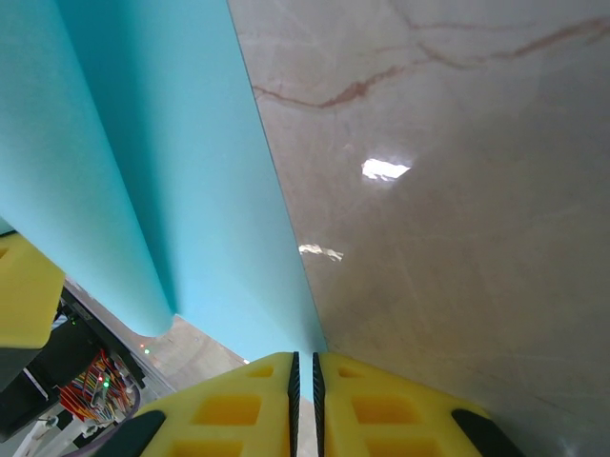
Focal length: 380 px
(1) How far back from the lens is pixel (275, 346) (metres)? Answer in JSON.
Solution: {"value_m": 0.109}
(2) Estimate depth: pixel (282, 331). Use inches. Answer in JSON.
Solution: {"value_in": 3.9}
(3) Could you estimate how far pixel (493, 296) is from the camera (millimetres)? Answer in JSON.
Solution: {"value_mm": 49}
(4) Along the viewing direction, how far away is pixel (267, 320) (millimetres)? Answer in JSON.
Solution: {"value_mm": 102}
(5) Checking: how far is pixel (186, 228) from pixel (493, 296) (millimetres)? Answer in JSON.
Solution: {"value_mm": 79}
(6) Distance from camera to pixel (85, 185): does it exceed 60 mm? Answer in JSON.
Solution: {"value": true}
